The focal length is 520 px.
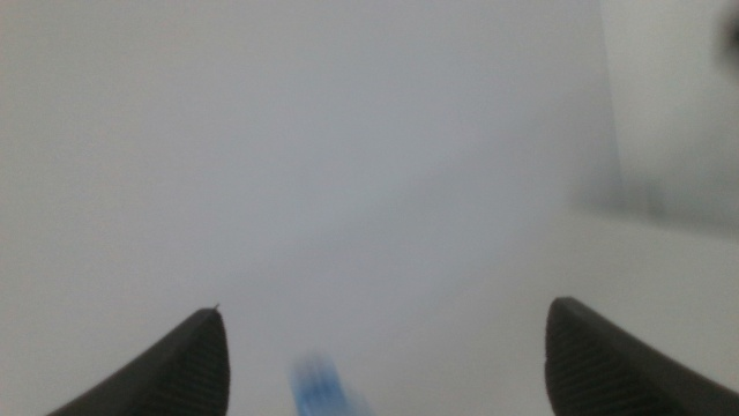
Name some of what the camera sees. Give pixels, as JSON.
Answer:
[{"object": "blurred blue cap", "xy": [318, 387]}]

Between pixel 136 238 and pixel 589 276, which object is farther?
pixel 589 276

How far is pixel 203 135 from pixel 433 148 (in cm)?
27.9

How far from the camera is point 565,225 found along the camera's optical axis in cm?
77.6

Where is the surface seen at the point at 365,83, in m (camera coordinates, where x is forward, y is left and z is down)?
(0.573, 0.004, -0.136)

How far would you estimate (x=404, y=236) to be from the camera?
0.64 meters

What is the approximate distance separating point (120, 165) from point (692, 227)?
793mm

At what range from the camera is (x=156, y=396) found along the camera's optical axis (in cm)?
8.4

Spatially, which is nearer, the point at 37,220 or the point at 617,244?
the point at 37,220

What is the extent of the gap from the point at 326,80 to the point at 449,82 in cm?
17.1

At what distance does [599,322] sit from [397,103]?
0.52 m

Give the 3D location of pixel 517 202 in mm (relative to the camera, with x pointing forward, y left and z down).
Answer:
(742, -211, -7)

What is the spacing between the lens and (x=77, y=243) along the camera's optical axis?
1.453 ft

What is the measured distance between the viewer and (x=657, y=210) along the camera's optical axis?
83.9cm

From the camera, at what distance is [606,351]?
9.2 centimetres

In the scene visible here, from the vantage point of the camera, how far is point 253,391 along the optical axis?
1.840 feet

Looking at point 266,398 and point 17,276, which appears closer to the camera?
point 17,276

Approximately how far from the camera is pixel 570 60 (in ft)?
2.47
